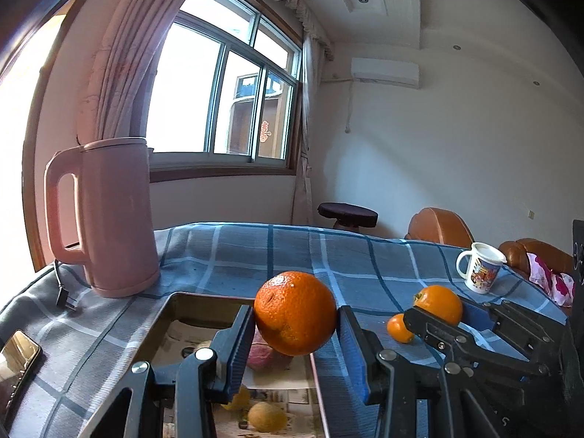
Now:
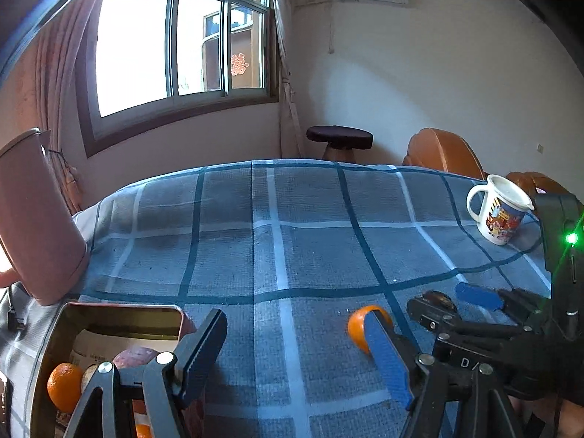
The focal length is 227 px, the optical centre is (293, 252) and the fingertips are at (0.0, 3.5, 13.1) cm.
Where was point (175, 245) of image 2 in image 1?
[251, 276]
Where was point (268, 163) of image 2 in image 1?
[320, 230]
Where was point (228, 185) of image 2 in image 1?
[291, 241]
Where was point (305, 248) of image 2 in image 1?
[350, 288]
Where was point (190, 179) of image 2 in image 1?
[260, 231]
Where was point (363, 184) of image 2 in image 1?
[384, 252]
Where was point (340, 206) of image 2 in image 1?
[369, 265]
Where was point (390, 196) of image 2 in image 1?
[402, 261]
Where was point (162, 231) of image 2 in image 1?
[238, 264]
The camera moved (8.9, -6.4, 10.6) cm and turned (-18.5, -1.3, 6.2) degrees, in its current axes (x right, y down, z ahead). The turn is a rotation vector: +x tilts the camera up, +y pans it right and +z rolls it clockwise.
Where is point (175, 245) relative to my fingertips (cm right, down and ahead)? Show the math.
In image 1: (251, 276)
Lens distortion: too large to triangulate
Depth by eye ≈ 26.0 cm
Right of the camera ≈ -15.0 cm
Down from the camera ≈ -0.9 cm
From the fingertips = (right, down, depth) − fingertips = (-15.0, -0.9, 26.0) − (0.0, 3.5, 13.1) = (-15.0, -4.4, 12.9) cm
Is that point where the fingertips would close? no
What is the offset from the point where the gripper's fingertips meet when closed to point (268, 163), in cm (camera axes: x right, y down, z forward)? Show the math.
In image 1: (320, 230)
Lens distortion: small
Without the rotation = (320, 230) rotated by (18.5, 1.3, -6.2) degrees = (321, 147)
Shift in x = 321 − 268 = 53 px
Pixels from centre = 321 − 293 = 28 px
Depth = (focal length × move right − pixels from centre × move ahead) ÷ shift = (227 × 8.9 − 28 × 10.6) ÷ 53 = (2020.3 − 296.8) ÷ 53 = 1723.5 ÷ 53 = 32.5 cm
Right of the camera ≈ -3.8 cm
Down from the camera ≈ -13.6 cm
From the fingertips = (right, down, depth) − fingertips = (-3.8, -13.6, 32.5) − (0.0, 3.5, 13.1) = (-3.8, -17.1, 19.4) cm
Is that point where the fingertips would close? no
